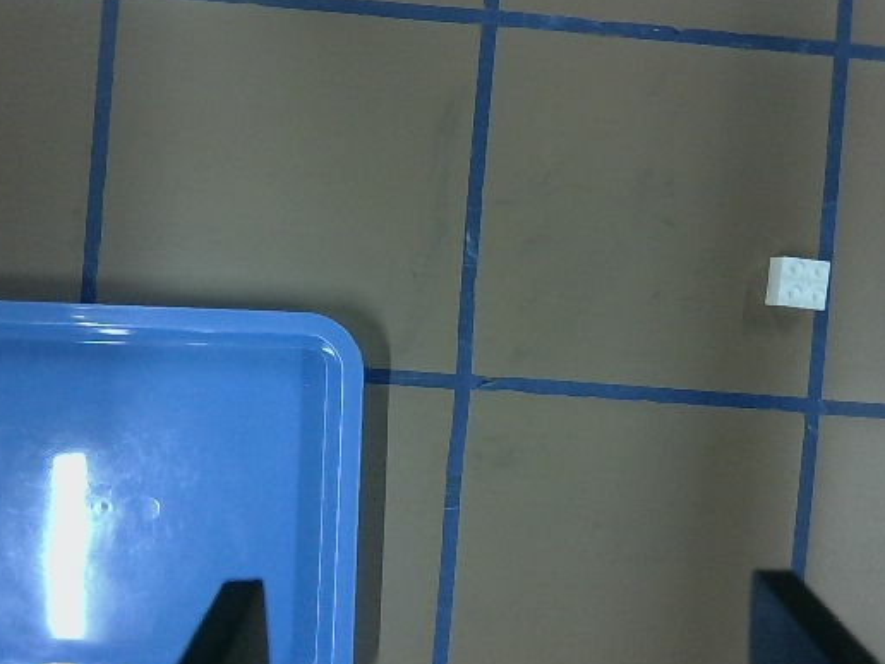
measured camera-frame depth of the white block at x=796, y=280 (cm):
52.4
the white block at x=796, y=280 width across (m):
0.037
